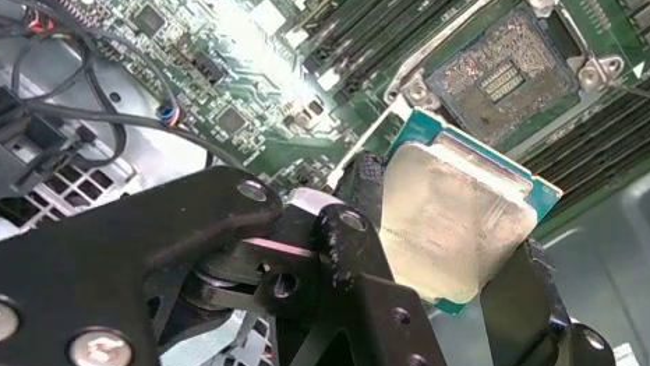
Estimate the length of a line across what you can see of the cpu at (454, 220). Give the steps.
Physical size: about 4.0 cm
Opposite edges: (383, 176), (509, 255)
Size in pixels = sqrt((509 - 383)^2 + (255 - 176)^2) = 149 px
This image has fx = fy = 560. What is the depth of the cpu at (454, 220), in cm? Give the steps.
Depth = focal length * physical size / size in pixels = 560 * 4.0 / 149 = 15.0 cm
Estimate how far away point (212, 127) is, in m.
0.293
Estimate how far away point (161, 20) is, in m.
0.262
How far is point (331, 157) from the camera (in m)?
0.300
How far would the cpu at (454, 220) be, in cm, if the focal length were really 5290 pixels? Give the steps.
Depth = focal length * physical size / size in pixels = 5290 * 4.0 / 149 = 142.0 cm
